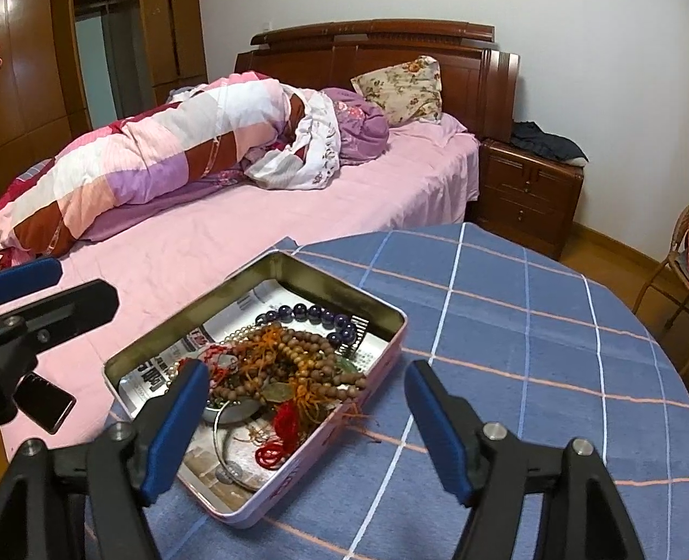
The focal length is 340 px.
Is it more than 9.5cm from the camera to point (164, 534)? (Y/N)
Y
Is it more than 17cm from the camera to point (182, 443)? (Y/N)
N
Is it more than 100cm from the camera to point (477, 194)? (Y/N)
Y
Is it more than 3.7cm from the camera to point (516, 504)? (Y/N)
Y
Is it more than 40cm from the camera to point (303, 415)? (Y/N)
N
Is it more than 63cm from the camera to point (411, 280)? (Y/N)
N
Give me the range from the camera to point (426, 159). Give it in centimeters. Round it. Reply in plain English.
Close to 119cm.
